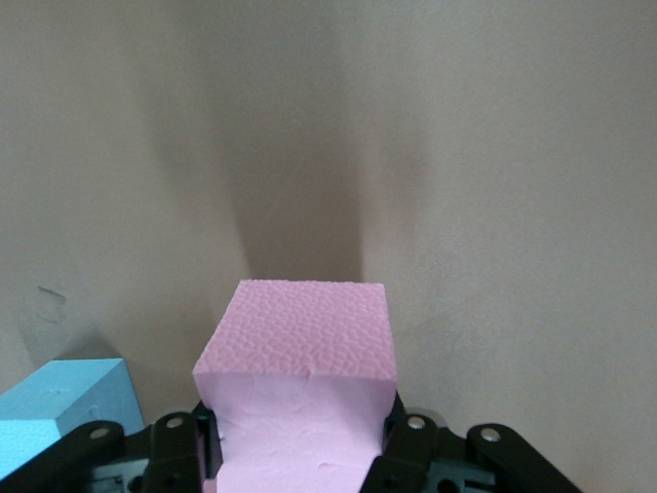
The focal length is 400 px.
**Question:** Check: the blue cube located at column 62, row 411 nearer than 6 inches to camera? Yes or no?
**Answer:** No

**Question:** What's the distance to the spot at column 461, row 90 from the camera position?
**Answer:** 7.5 inches

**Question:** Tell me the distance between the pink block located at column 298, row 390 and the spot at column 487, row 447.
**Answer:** 2.1 inches

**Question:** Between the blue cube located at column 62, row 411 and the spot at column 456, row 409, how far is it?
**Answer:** 9.0 inches

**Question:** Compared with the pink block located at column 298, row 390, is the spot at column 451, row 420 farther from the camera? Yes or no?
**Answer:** Yes

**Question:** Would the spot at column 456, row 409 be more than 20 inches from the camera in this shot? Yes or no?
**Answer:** No

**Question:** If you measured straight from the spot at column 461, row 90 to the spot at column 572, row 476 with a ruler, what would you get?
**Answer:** 9.5 inches

